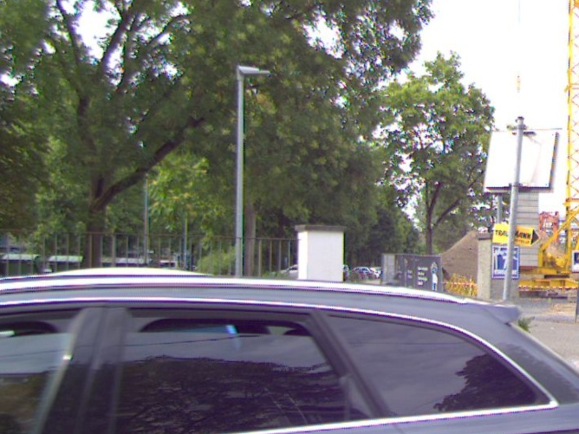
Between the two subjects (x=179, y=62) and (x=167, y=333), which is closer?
(x=167, y=333)

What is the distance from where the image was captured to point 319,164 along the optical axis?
18.9 metres

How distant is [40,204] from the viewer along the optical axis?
52.5m

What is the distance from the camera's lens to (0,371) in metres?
3.82

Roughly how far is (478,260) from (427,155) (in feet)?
94.9

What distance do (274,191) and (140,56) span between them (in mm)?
8781

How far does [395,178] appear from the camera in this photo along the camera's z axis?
42.4 meters

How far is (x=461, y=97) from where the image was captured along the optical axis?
42285 millimetres

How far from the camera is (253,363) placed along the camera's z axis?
297cm

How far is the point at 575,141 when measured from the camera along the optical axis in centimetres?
4053

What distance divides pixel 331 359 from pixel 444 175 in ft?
138

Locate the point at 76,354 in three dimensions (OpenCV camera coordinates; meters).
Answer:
(-0.57, 0.37, 2.56)

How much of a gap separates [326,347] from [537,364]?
2.71ft

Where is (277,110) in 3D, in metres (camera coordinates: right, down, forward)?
(-0.17, -2.10, 18.40)

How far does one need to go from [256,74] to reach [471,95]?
2793 cm

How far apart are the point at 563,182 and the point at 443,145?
6.83m

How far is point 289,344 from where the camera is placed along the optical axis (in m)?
2.95

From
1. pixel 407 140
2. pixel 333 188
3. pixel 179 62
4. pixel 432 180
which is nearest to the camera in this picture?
pixel 179 62

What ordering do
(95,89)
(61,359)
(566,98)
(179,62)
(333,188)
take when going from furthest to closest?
(566,98), (333,188), (95,89), (179,62), (61,359)

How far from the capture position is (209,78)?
1776 cm

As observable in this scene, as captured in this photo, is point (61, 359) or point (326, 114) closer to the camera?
point (61, 359)

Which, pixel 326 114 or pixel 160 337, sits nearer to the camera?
pixel 160 337

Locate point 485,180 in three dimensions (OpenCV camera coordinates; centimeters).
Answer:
(218, -41, 941)
